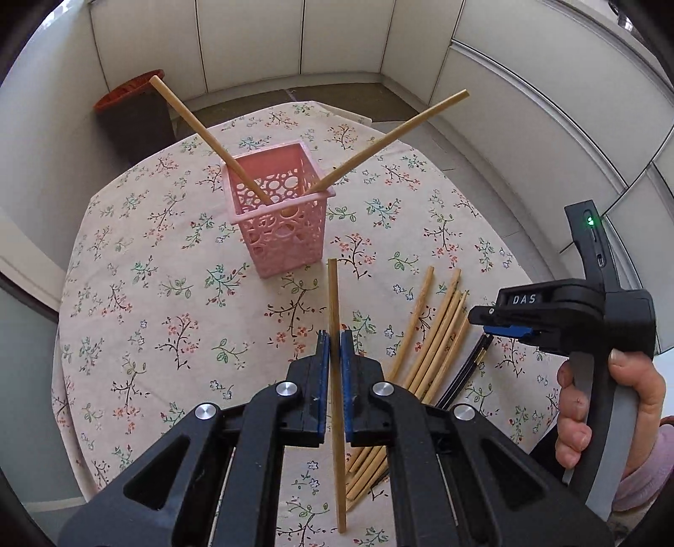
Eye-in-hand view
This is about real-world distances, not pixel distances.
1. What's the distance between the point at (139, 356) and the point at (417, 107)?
1237 mm.
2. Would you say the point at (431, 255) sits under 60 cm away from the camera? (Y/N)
Y.
